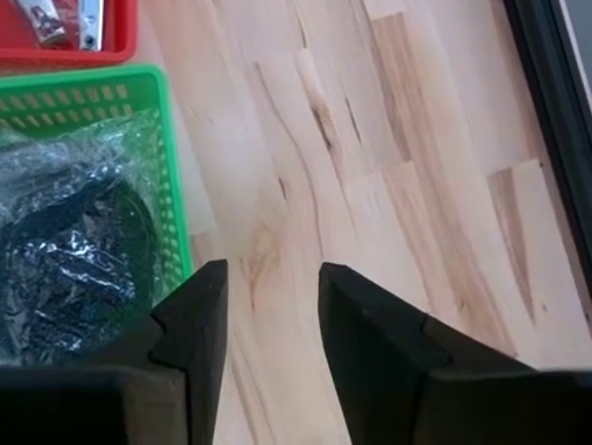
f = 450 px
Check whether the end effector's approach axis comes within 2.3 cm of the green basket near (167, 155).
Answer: no
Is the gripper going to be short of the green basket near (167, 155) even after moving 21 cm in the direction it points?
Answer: no
